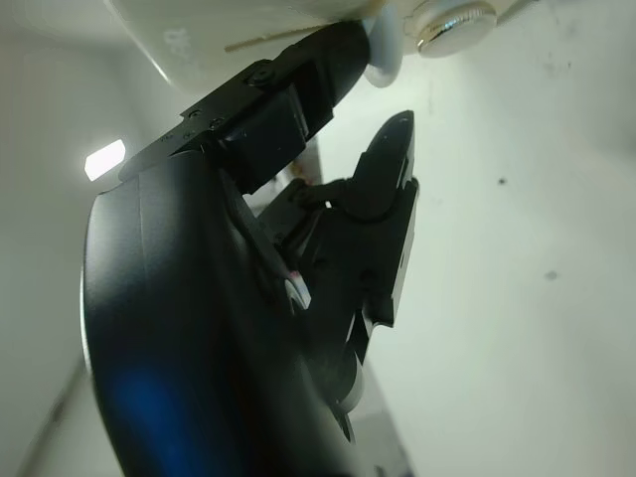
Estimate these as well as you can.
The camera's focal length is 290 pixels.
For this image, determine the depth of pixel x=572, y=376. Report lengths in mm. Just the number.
141

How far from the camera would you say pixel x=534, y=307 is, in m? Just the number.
0.151

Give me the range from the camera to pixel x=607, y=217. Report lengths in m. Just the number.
0.109

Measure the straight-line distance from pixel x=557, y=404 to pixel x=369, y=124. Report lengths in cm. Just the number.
22.4

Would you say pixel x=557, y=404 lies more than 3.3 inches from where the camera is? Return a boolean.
True

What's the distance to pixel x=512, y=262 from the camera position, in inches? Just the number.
6.1

